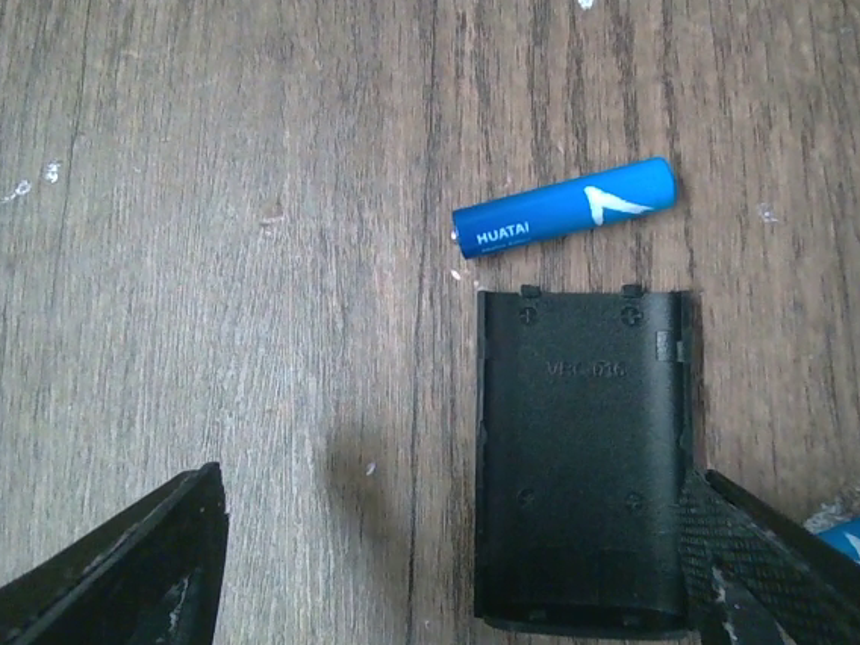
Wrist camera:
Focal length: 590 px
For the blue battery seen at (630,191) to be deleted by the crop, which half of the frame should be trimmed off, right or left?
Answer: right
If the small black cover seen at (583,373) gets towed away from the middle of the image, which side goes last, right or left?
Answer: left
